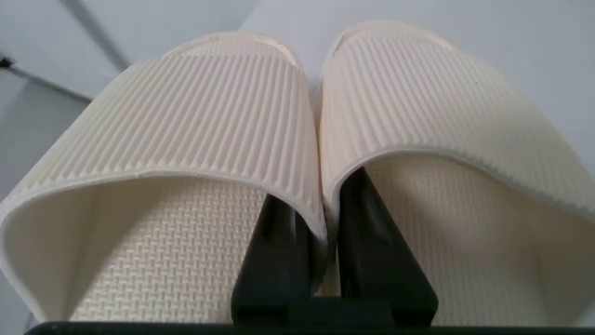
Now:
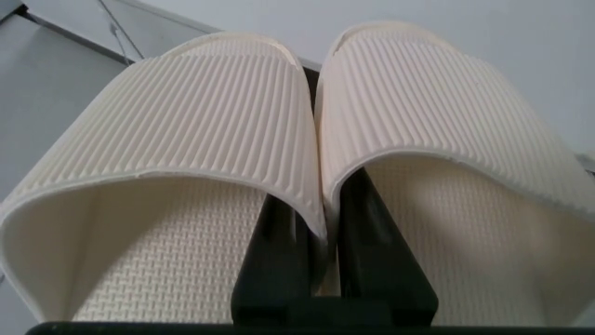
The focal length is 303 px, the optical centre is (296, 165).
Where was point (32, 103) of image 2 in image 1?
[26, 168]
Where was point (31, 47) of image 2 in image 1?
[20, 104]
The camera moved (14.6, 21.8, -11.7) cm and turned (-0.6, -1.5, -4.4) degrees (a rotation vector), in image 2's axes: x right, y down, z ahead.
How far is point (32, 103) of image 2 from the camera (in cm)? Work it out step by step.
Match in image 1: (26, 168)
Lens distortion: small
With the camera's turn undone = (26, 168) rotated by (0.6, 1.5, 4.4) degrees = (40, 145)
Parallax in y = 145 - 103 = 42 px
Pixels from centre = 145 - 165 = -20 px
Depth = (focal length * move down - pixels from centre * move ahead) / parallax = (303 * 21.8 - (-20) * (-11.7)) / 42 = (6605.4 - 234) / 42 = 6371.4 / 42 = 151.7 cm
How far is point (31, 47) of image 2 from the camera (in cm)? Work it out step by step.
Match in image 1: (20, 104)
Lens distortion: small
With the camera's turn undone = (20, 104) rotated by (0.6, 1.5, 4.4) degrees = (39, 82)
Parallax in y = 82 - 47 = 35 px
Pixels from centre = 82 - 165 = -83 px
Depth = (focal length * move down - pixels from centre * move ahead) / parallax = (303 * 21.8 - (-83) * (-11.7)) / 35 = (6605.4 - 971.1) / 35 = 5634.3 / 35 = 161.0 cm
